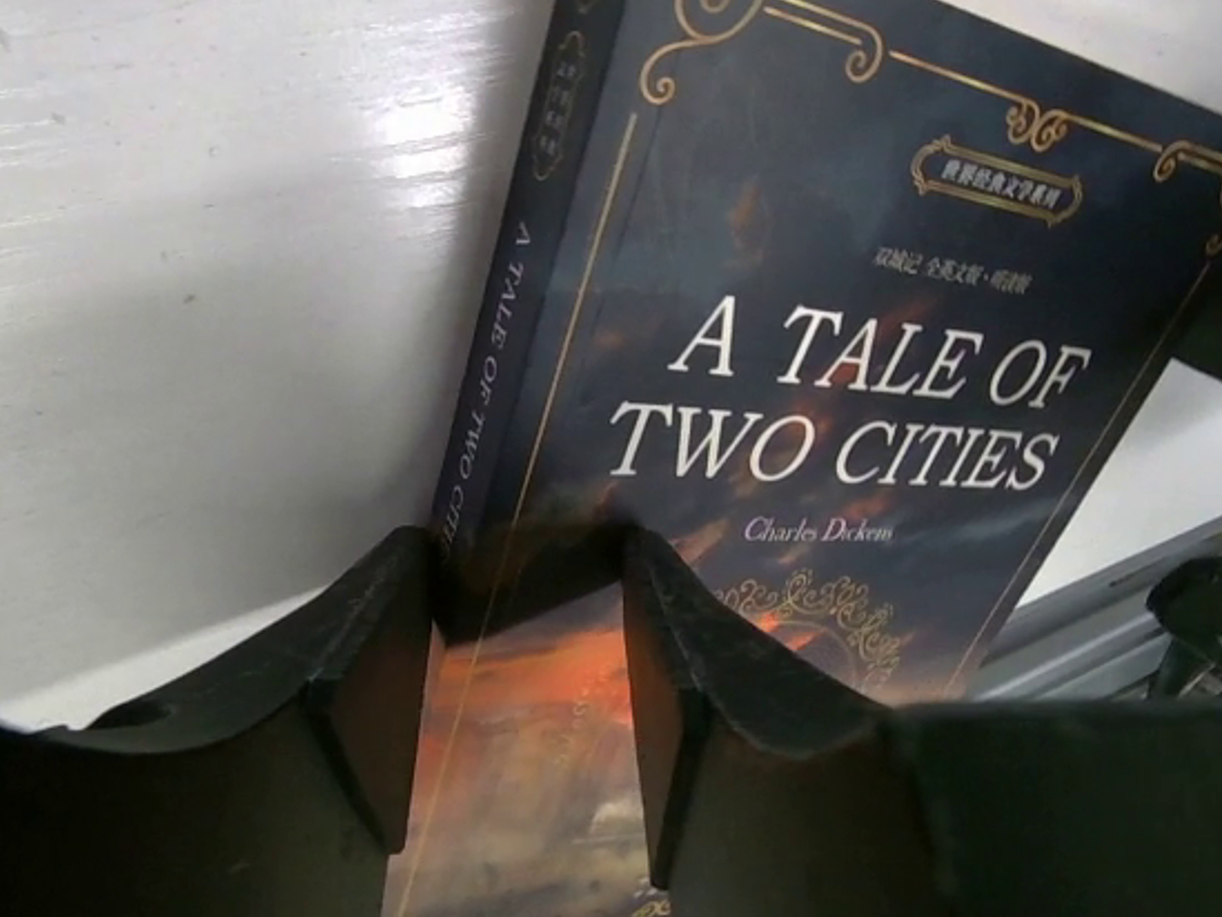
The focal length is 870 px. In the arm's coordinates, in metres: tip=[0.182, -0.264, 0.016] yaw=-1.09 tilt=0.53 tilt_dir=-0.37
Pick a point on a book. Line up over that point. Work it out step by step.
Book: pixel (855, 259)
Spot straight below the gripper: (528, 543)
Error right in the image: about 0.046 m
Error up in the image: about 0.048 m
Image right, in the arm's axes = (cos(yaw), sin(yaw)) = (cos(-1.09), sin(-1.09)) = (0.462, -0.887)
Image up, in the arm's axes = (-sin(yaw), cos(yaw)) = (0.887, 0.462)
Move = error right * image right + error up * image up = 0.046 * (0.462, -0.887) + 0.048 * (0.887, 0.462) = (0.064, -0.019) m
Target = tip + move = (0.182, -0.264) + (0.064, -0.019) = (0.246, -0.283) m
Length of the move = sqrt(0.064^2 + (-0.019)^2) = 0.067 m
Lined up already (within 0.02 m)? 0.067 >= 0.02, so no
